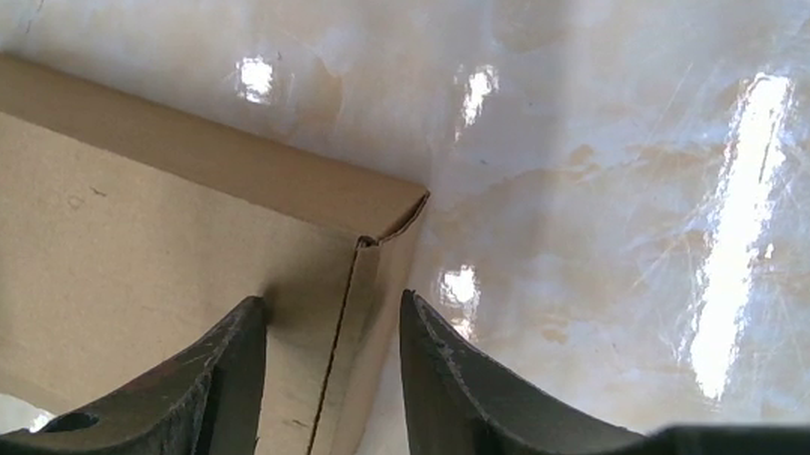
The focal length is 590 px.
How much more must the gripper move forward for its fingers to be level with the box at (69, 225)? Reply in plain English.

Projected onto the approach axis, the distance from the fingertips to the box comes to 1.1 in.

